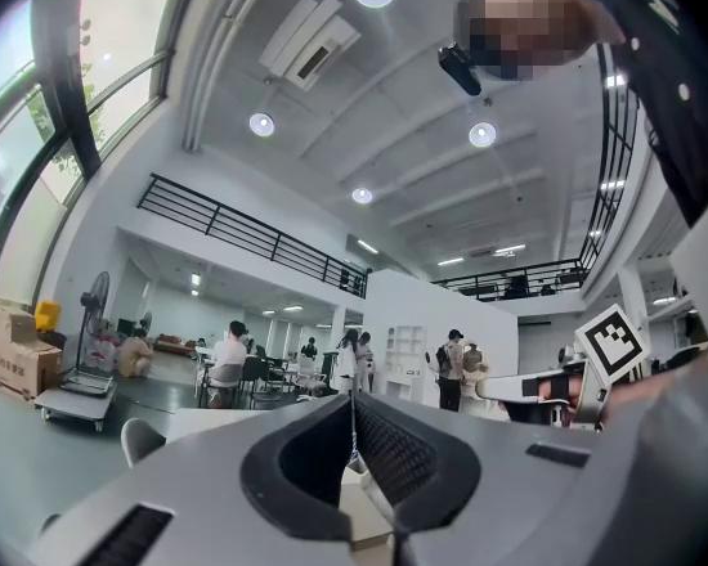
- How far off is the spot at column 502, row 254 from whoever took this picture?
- 6.99 m.
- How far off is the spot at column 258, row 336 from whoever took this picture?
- 6.99 m.
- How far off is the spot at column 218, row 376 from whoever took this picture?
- 1.89 m.
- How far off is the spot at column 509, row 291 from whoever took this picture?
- 4.84 m.
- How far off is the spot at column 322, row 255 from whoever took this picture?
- 5.24 m.
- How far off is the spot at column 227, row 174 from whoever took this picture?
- 3.75 m.
